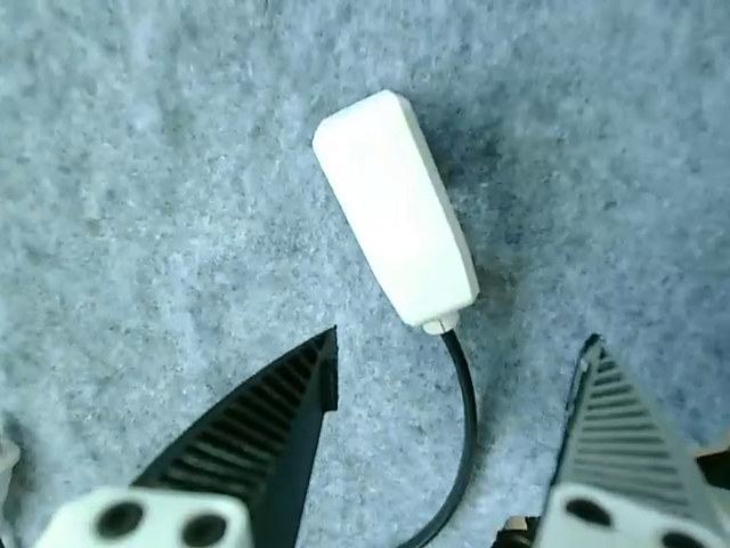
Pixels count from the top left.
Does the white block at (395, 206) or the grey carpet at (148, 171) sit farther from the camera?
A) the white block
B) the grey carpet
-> B
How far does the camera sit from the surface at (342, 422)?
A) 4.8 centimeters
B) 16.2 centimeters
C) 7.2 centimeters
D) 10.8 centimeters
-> B
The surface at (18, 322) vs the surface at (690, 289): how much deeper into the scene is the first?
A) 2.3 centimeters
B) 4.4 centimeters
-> A
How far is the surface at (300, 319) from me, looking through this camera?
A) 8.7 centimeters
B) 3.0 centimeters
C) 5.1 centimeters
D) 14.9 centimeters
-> D
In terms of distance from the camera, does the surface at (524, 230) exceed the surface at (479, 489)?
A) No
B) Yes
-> A
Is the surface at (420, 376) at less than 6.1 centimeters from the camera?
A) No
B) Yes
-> A
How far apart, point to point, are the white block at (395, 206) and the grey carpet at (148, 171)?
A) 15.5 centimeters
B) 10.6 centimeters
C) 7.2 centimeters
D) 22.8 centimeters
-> C
